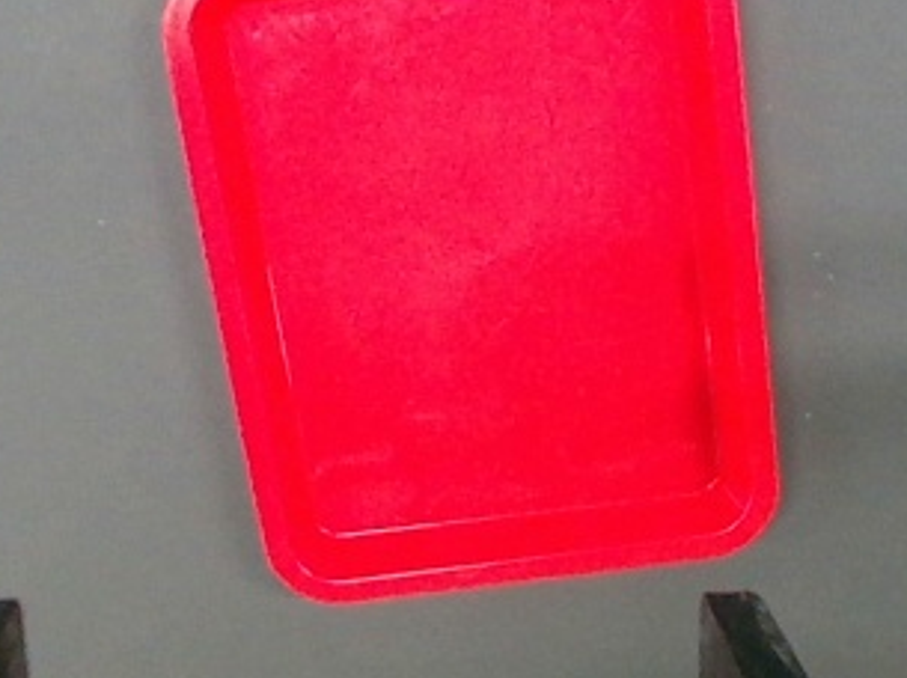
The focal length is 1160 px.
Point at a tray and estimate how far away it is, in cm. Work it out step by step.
Location: (468, 132)
Opposite edges: (215, 289), (754, 212)
Size in pixels = √((754 − 215)² + (289 − 212)²) = 544 px
Actual size ≈ 26.6 cm
Distance from the camera = focal length × actual size ÷ size in pixels = 1160 × 26.6 ÷ 544 = 56.7 cm
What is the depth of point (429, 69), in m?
0.57
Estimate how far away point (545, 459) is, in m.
0.61
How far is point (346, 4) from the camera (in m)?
0.56
